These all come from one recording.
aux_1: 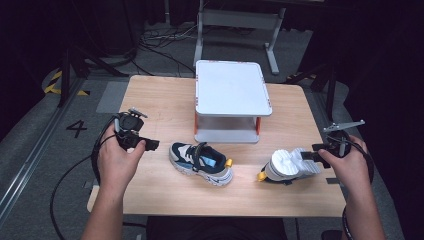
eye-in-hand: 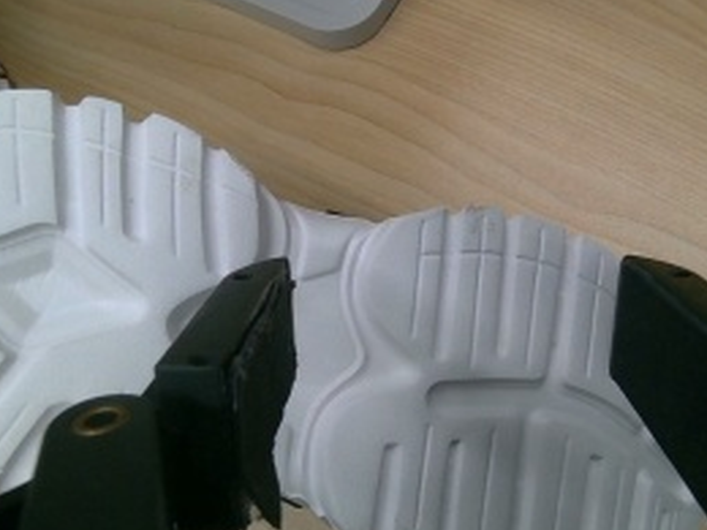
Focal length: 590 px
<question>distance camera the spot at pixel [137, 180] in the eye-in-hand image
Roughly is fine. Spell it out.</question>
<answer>Thirteen centimetres.</answer>
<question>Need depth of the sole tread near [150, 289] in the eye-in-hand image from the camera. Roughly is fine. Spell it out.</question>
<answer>Thirteen centimetres.</answer>
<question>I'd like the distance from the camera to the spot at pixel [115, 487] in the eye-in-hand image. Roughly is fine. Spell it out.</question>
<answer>Six centimetres.</answer>
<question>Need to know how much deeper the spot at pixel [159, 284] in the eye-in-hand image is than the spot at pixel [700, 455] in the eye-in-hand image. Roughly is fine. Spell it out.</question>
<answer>Five centimetres.</answer>
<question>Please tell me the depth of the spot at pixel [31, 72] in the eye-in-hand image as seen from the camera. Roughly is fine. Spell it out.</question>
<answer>Twenty-nine centimetres.</answer>
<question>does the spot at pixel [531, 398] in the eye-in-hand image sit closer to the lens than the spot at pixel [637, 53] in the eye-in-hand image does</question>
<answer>Yep.</answer>
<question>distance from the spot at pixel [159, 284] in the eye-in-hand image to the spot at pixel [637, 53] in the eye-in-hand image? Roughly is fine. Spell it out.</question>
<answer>Twenty-one centimetres.</answer>
